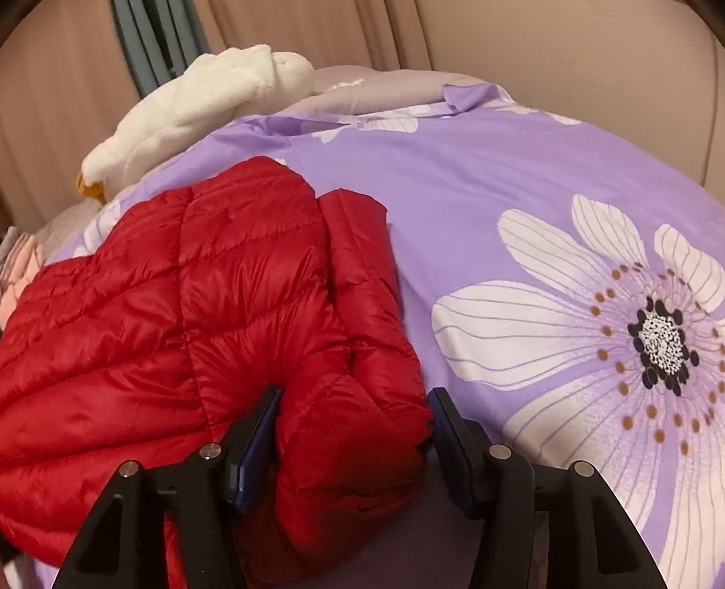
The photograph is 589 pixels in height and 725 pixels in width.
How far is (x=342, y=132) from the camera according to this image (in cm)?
38.2

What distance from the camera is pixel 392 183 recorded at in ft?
0.807

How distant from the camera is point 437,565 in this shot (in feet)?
0.213

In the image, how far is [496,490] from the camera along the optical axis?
59mm

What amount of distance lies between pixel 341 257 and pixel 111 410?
0.129 meters

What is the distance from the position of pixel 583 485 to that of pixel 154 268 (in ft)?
0.618

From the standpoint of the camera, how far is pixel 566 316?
114 mm

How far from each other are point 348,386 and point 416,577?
0.231 feet

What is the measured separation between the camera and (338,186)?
0.265 metres

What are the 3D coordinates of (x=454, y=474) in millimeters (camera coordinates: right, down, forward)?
(27, 51, 73)

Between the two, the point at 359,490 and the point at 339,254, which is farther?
the point at 339,254

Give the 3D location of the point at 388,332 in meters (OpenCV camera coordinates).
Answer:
(0.010, 0.014, 0.114)

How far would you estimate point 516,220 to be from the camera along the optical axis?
173 millimetres

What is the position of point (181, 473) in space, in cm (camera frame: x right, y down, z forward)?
(-4.8, 4.6, 5.9)

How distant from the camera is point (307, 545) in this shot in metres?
0.065

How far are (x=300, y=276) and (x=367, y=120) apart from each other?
0.385 m

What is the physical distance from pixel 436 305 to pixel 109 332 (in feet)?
0.517

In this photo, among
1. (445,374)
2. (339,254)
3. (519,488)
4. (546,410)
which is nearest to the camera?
(519,488)

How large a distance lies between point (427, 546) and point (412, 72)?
81.4cm

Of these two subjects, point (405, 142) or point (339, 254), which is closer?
point (339, 254)

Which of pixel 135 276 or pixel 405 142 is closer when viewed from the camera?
pixel 135 276

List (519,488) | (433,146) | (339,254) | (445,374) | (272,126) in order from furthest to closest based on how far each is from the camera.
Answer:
(272,126)
(433,146)
(339,254)
(445,374)
(519,488)

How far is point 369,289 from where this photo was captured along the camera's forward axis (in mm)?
125
